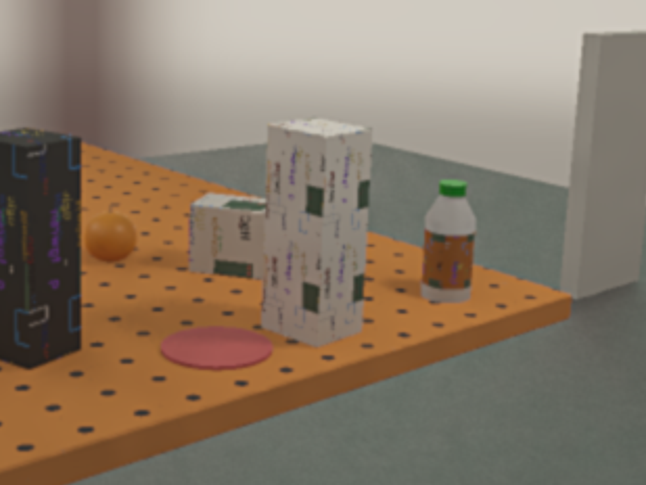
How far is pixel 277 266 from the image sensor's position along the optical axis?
1083 millimetres

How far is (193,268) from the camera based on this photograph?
1279 millimetres

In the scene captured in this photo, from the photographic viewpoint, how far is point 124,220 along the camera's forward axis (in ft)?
4.24

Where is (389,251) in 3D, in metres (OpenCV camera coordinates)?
(0.083, 0.011, 1.399)

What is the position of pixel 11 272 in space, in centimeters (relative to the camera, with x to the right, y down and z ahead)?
(-27.0, 2.6, 97.2)

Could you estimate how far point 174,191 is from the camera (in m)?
1.67

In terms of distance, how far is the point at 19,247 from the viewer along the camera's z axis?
96.0 centimetres

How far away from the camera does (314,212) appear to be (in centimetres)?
103.7

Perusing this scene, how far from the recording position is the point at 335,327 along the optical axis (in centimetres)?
108.0

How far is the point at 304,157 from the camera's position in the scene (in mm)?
1034

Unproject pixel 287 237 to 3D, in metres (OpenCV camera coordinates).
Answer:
(-0.034, -0.005, 1.067)

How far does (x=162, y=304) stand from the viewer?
3.840ft
